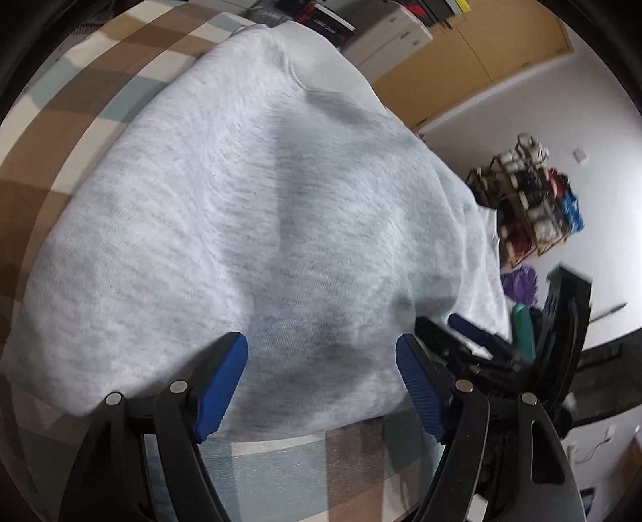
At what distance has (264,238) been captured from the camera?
127 mm

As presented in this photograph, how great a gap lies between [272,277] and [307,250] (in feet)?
0.074

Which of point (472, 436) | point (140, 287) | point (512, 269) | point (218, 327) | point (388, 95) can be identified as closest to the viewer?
point (472, 436)

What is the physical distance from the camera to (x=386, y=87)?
1.488 metres

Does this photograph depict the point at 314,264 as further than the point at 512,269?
No

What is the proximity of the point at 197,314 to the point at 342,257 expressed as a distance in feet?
0.258

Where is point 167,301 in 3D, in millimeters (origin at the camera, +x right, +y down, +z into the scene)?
(-61, 10, 86)

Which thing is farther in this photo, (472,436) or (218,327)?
(218,327)

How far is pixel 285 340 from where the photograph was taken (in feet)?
0.408

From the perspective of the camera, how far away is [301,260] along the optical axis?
127 millimetres

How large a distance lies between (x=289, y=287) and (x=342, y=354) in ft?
0.156

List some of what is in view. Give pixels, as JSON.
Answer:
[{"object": "checked cloth", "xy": [60, 133]}, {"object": "wooden rack", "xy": [529, 201]}]

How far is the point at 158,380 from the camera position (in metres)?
0.081

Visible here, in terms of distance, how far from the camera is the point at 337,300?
0.131 meters

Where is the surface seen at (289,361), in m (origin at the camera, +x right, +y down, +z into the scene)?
(-0.016, 0.045, 0.124)

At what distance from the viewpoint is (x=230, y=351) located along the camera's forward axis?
0.306 feet

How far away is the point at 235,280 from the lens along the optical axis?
0.387ft
